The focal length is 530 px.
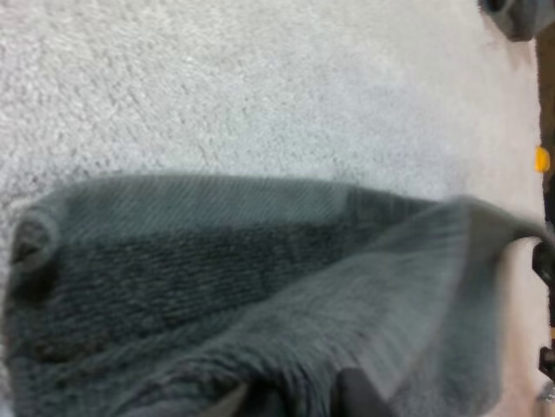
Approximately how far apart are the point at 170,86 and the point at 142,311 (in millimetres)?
78

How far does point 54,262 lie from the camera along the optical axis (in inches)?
3.70

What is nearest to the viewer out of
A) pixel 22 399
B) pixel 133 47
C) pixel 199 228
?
pixel 22 399

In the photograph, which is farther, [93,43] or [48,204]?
[93,43]

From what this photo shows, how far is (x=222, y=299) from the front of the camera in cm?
12.0

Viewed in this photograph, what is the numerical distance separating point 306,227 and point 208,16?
81mm

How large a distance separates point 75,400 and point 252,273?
0.049 meters

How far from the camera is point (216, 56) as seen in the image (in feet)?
0.580

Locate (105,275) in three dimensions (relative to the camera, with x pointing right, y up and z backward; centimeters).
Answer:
(-3.5, -1.1, -10.3)

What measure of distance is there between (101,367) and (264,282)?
4.5cm

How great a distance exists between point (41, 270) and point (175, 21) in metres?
0.101

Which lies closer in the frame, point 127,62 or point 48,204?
point 48,204

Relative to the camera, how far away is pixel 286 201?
142 millimetres

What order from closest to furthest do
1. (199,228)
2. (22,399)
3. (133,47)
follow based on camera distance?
(22,399), (199,228), (133,47)

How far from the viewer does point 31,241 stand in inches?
3.57

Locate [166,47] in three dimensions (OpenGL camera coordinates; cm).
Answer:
(-3.6, 5.1, -16.0)

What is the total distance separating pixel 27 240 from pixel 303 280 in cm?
7.0

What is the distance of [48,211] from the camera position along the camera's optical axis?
0.305ft

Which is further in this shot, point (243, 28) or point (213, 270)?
point (243, 28)

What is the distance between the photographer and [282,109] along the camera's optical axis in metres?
0.202

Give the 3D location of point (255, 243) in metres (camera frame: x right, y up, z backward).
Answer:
(-0.008, -0.006, -0.131)

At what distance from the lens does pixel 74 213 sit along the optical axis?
97mm

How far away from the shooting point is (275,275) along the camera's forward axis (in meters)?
0.133
